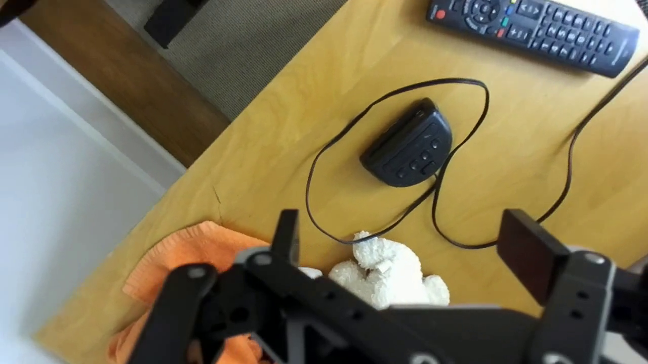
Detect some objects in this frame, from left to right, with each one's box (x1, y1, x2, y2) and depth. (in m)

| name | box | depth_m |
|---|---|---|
| orange cloth | [108, 221, 268, 364] | 0.450 |
| white plush toy | [329, 238, 450, 309] | 0.419 |
| black remote control | [360, 98, 452, 187] | 0.386 |
| black remote control | [427, 0, 639, 78] | 0.371 |

